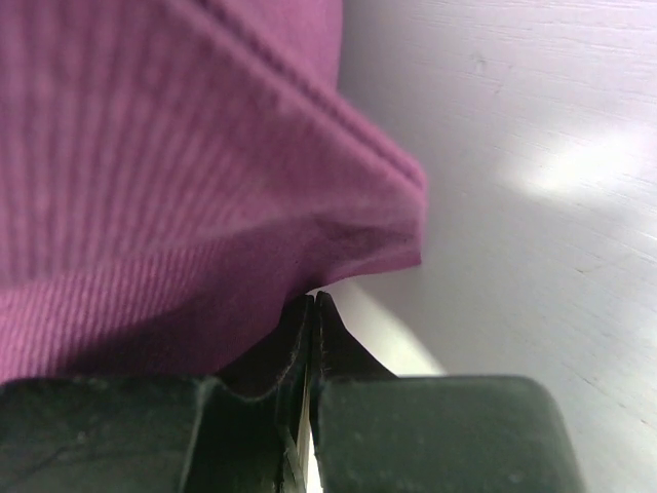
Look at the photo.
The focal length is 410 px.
Is the spot at column 476, row 178 at less than 20 cm from the camera? Reply YES or NO.
Answer: YES
Which is further off, the spot at column 566, row 404 or the spot at column 621, row 17?
Answer: the spot at column 566, row 404
distance from camera to the spot at column 563, row 390? No need to be exact.
Answer: about 10 cm
Find the distance between the spot at column 621, row 17 and the spot at column 597, row 244. No need to be exact.
Answer: about 4 cm
Depth order question: does the spot at column 361, row 298 come after the spot at column 597, row 244 going away from the camera? Reply YES or NO.
Answer: YES
